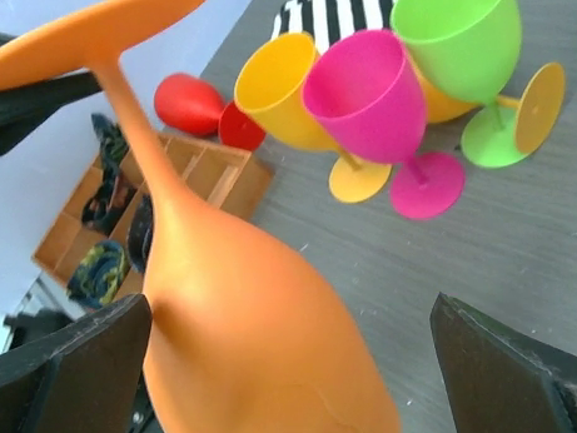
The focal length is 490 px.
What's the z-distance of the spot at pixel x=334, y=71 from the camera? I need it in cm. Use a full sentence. From where the picture was taken, the spot at pixel x=334, y=71 is about 40.2 cm away.
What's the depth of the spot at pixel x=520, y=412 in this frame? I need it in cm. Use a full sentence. The spot at pixel x=520, y=412 is at a depth of 8.9 cm.
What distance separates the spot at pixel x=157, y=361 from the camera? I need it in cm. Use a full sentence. From the viewpoint of this photo, the spot at pixel x=157, y=361 is 15.6 cm away.
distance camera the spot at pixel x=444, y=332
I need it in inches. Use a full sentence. The spot at pixel x=444, y=332 has a depth from the camera of 5.3 in.
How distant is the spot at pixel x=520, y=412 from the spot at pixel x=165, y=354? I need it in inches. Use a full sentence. Taking depth into account, the spot at pixel x=165, y=354 and the spot at pixel x=520, y=412 are 4.1 in apart.
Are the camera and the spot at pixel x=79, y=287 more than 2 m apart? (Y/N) N
